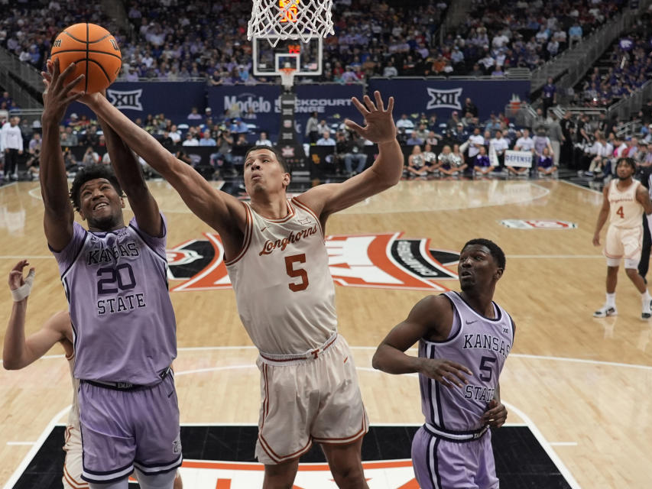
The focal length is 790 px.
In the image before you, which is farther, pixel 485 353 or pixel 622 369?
pixel 622 369

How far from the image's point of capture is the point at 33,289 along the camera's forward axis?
33.2 ft

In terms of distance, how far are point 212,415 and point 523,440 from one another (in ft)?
7.69

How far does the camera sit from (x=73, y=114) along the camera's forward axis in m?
25.3

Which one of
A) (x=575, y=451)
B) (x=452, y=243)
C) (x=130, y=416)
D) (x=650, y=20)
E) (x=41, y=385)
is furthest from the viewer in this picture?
(x=650, y=20)

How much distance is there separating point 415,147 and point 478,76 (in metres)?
6.75

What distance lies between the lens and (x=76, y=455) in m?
3.78

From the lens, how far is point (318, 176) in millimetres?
22812

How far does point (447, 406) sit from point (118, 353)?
57.2 inches

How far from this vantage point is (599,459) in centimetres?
539

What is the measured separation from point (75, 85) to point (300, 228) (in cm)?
119

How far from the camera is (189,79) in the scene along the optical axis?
88.5ft

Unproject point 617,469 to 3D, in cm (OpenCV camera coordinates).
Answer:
(195, 150, 525)

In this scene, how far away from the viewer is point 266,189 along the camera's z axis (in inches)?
145

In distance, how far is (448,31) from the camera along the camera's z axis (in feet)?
105

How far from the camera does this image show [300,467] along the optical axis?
525 centimetres

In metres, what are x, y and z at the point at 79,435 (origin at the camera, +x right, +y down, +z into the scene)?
(-1.17, 0.91, 3.75)

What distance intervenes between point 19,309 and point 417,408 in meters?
3.61

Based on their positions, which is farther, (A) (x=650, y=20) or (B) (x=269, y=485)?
(A) (x=650, y=20)

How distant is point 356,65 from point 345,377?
85.8 ft

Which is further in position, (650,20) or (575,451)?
(650,20)

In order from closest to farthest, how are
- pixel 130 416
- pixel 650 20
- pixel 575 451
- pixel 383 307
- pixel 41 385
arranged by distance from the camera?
pixel 130 416 < pixel 575 451 < pixel 41 385 < pixel 383 307 < pixel 650 20

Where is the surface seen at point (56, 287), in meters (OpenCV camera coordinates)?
(-3.47, 0.56, 10.13)
